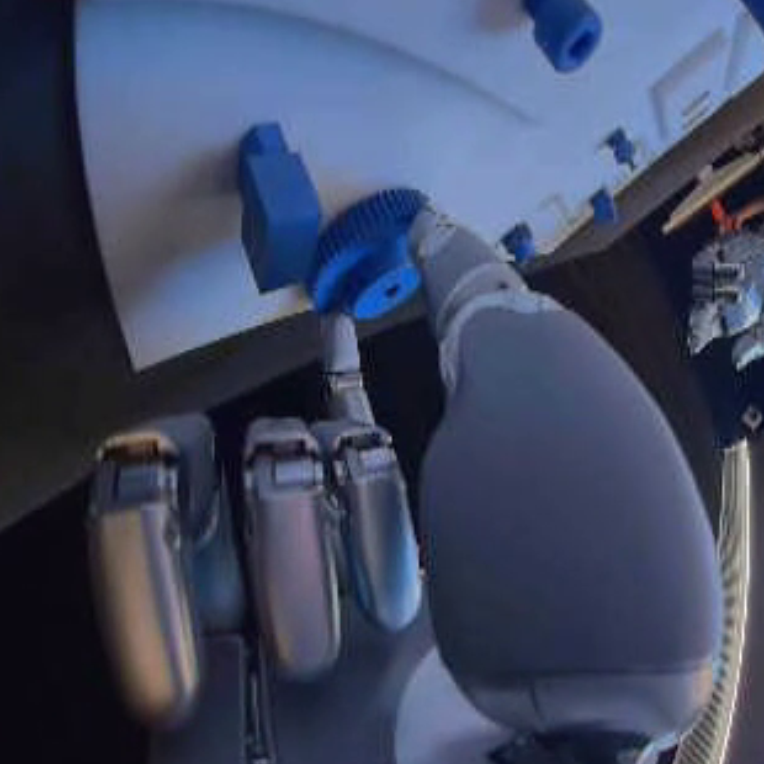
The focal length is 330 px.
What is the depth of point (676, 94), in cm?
13.2
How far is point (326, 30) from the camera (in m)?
0.052
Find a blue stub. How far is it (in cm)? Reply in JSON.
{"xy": [282, 213], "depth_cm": 5.9}
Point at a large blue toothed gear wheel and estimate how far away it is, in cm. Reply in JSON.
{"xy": [363, 269], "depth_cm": 12.8}
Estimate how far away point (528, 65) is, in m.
0.079
